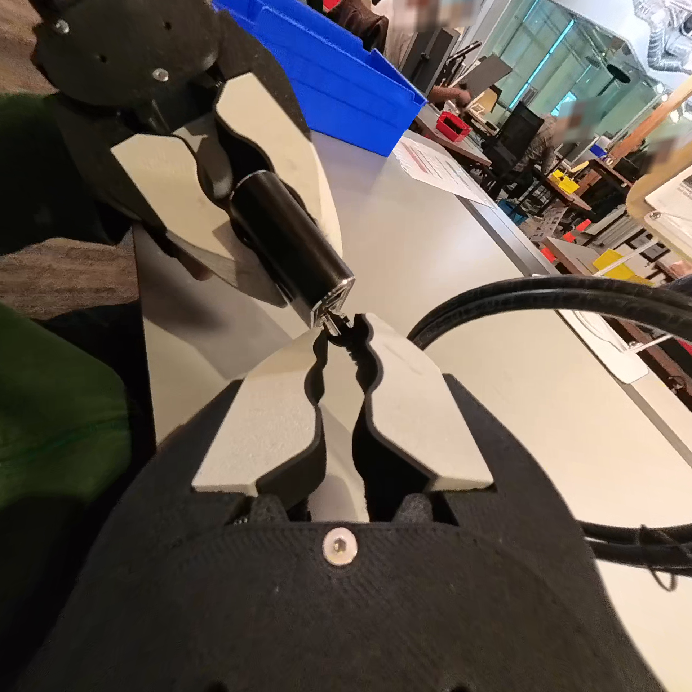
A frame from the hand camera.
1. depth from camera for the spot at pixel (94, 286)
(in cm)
I'd estimate 103cm.
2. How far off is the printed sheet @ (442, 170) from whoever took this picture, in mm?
It's 672mm away.
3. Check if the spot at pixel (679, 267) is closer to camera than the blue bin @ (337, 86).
No.
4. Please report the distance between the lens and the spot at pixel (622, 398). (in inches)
The camera is 16in from the spot at pixel (622, 398).
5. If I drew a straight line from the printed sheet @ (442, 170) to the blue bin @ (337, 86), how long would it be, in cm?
About 35cm, straight-line.
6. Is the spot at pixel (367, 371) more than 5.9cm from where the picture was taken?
Yes.
